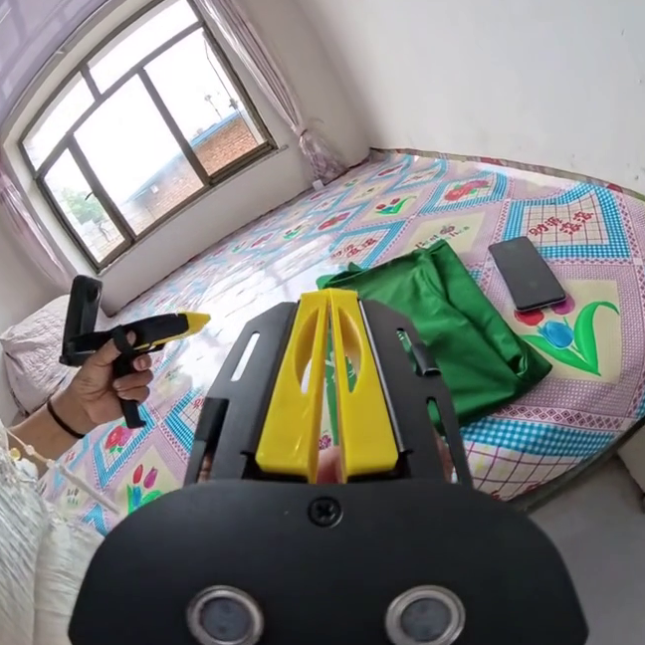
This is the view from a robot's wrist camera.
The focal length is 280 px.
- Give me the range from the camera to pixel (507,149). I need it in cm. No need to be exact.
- 66 cm
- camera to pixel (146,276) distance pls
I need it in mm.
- 2538 mm
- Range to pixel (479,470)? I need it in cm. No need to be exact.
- 29 cm
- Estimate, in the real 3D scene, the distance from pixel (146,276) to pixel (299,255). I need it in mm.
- 2242 mm
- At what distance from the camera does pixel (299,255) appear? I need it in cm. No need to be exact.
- 111 cm
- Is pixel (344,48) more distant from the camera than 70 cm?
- yes
